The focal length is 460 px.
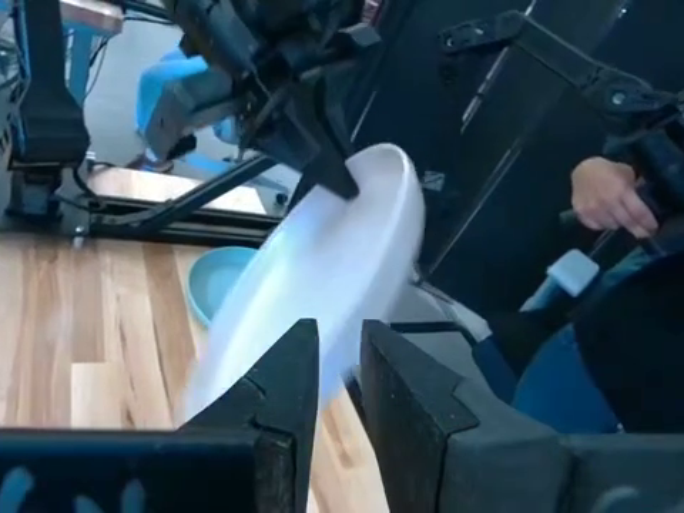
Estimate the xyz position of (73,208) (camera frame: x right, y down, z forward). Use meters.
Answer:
(-0.357, -0.063, 0.582)

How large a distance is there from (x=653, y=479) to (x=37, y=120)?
1.899 feet

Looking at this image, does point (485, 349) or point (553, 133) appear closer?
point (485, 349)

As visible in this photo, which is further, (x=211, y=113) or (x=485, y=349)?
(x=485, y=349)

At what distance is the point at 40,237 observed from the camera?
55.4 centimetres

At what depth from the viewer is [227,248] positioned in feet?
2.211

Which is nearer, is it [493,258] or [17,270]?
[17,270]

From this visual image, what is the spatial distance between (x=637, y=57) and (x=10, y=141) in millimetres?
2234

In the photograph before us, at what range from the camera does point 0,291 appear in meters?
0.472

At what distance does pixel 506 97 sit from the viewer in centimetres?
194.4

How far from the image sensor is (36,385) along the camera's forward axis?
16.27 inches

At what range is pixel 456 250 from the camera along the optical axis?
90.36 inches

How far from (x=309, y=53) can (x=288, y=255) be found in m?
0.129

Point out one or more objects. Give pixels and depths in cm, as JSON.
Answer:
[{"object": "cream plate", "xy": [328, 242], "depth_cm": 29.7}]

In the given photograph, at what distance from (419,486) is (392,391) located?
0.051 ft

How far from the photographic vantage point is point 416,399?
0.070m

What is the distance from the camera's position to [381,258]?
0.190 metres

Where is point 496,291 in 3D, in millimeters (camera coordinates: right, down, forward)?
(744, 170, 2312)
